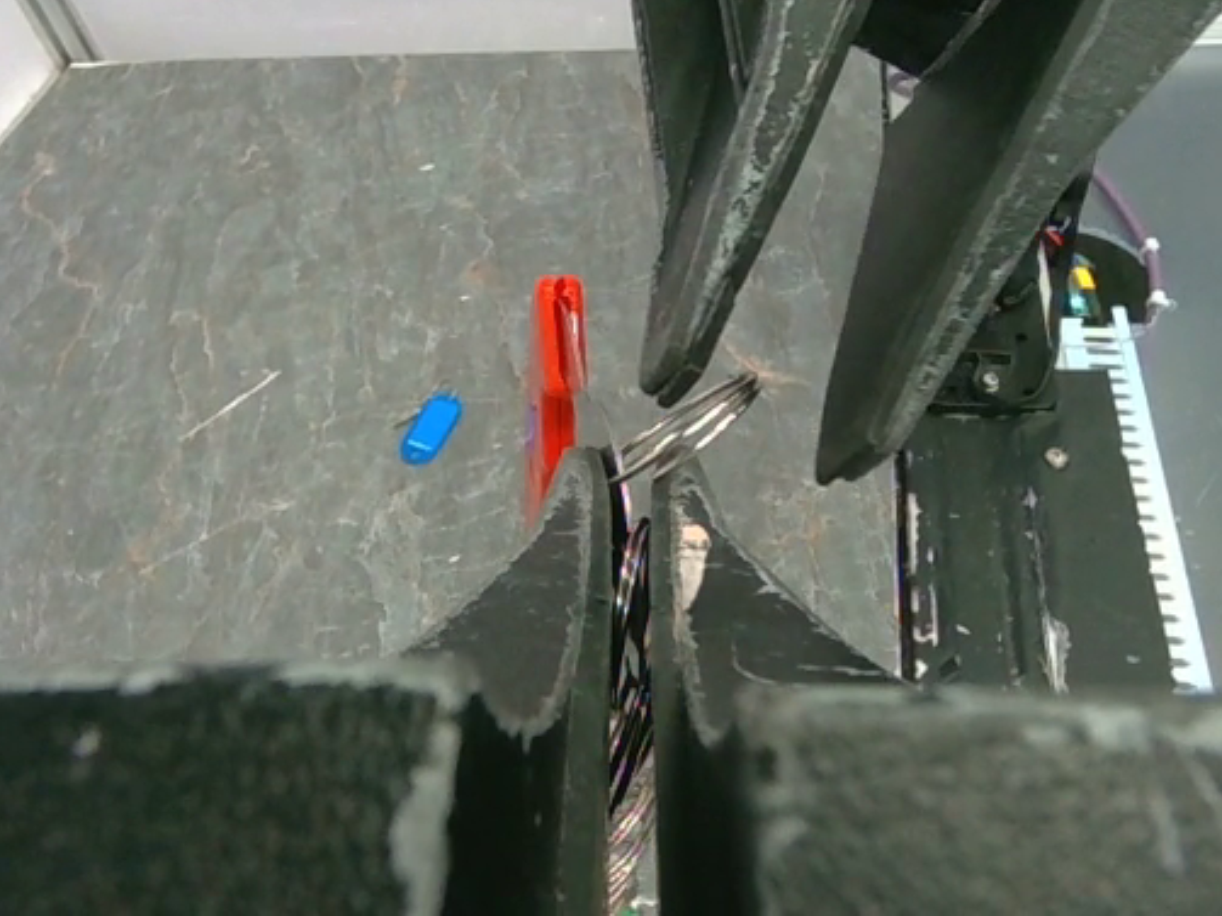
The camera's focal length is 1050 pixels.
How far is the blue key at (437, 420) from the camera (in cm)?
59.5
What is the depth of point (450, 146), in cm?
78.0
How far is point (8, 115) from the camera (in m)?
0.87
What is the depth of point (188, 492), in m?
0.59
